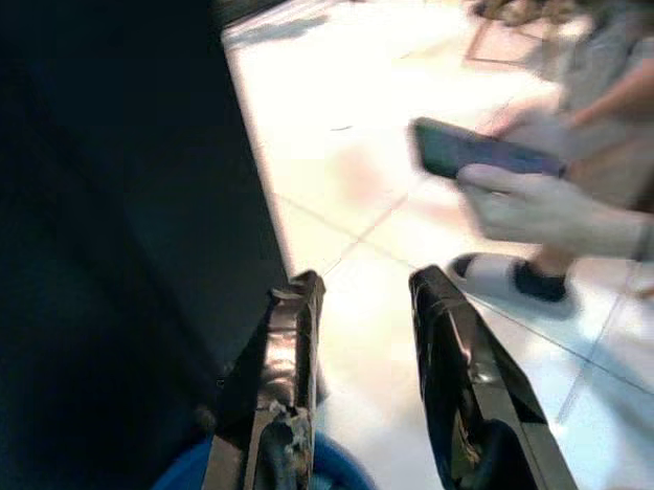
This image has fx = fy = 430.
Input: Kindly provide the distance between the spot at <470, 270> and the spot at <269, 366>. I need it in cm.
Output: The straight-line distance between the spot at <470, 270> and the spot at <269, 366> is 90.2 cm.
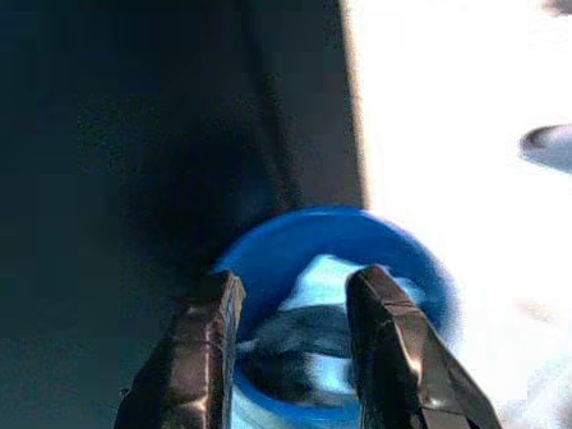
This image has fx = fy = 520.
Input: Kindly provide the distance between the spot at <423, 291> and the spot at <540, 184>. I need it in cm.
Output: The straight-line distance between the spot at <423, 291> and the spot at <540, 184> is 48.2 cm.
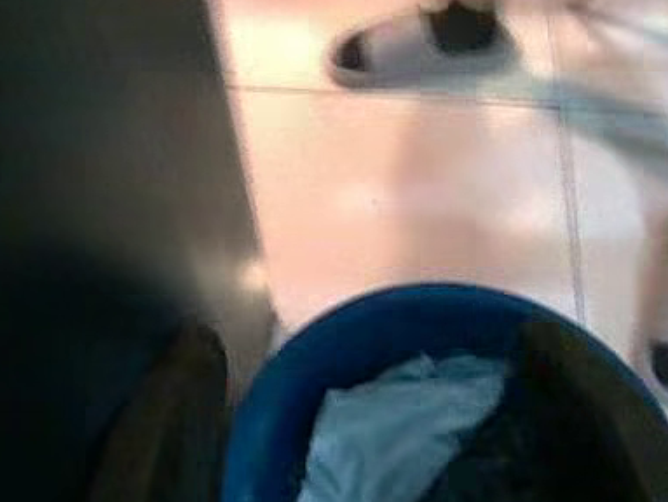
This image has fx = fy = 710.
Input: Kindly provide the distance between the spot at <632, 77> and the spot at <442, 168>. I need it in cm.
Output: The straight-line distance between the spot at <632, 77> and the spot at <442, 168> is 31.3 cm.
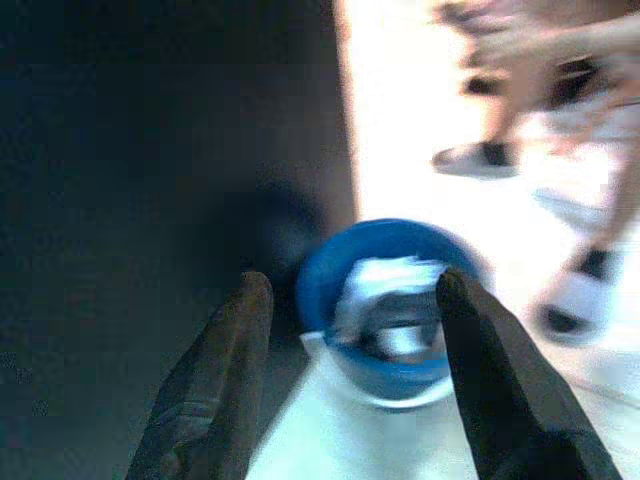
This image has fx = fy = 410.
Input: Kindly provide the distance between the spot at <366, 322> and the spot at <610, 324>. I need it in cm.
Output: The straight-line distance between the spot at <366, 322> and the spot at <610, 324> is 51.9 cm.
